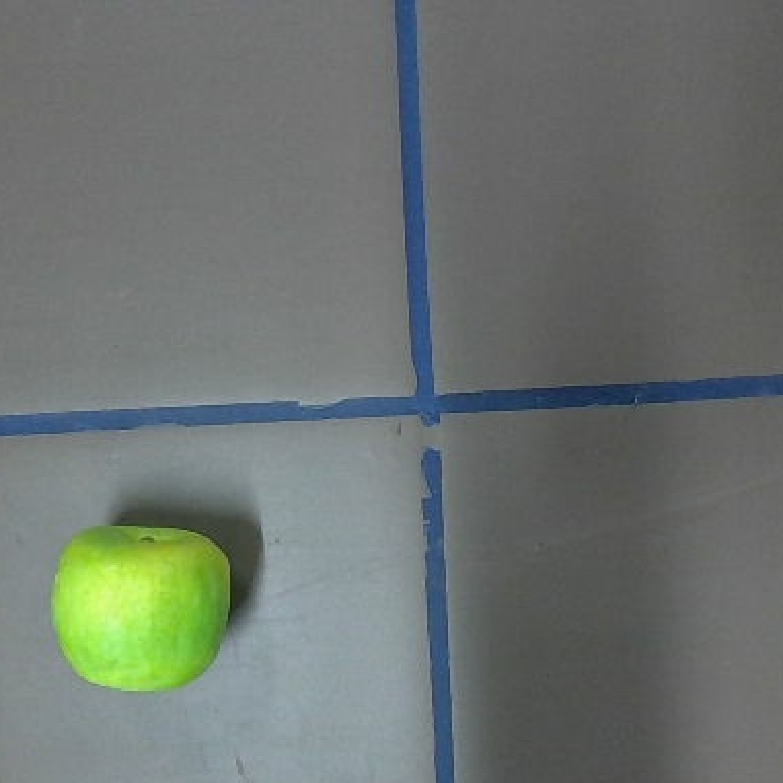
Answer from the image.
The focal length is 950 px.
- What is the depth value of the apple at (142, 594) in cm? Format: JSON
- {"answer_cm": 40.6}
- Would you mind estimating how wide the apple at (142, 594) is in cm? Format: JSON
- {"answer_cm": 7.6}
